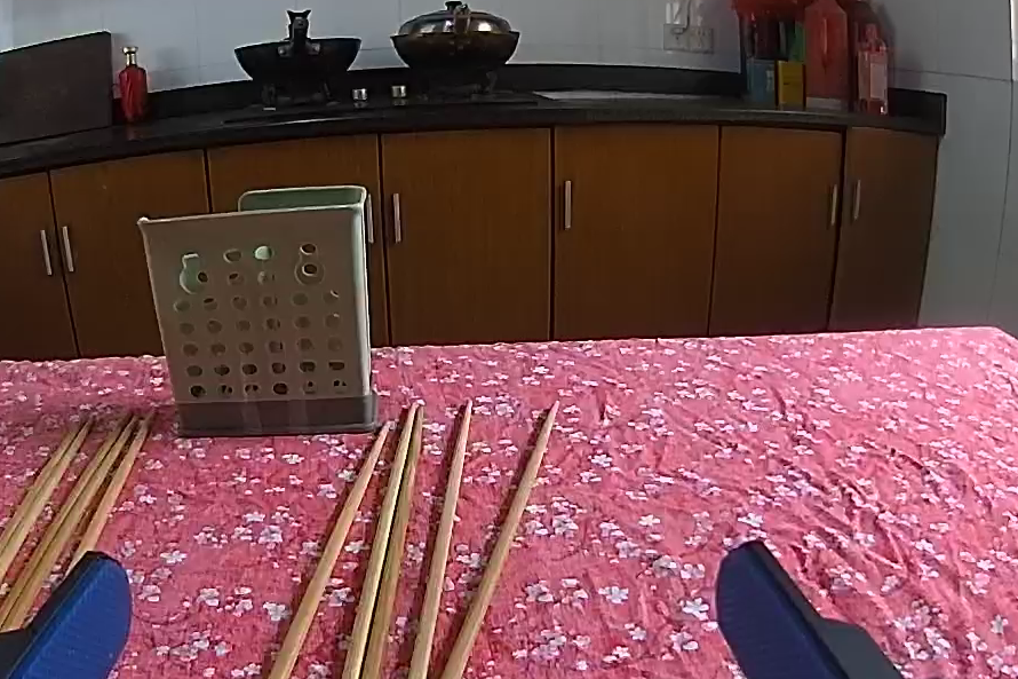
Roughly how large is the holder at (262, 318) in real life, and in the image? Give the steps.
Physical span ≈ 15.4 cm
Edges: (251, 191), (265, 436)
Apparent span = √((265 - 251)² + (436 - 191)²) = 245 px
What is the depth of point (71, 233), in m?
1.43
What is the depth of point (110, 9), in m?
1.74
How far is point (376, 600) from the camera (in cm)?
28.3
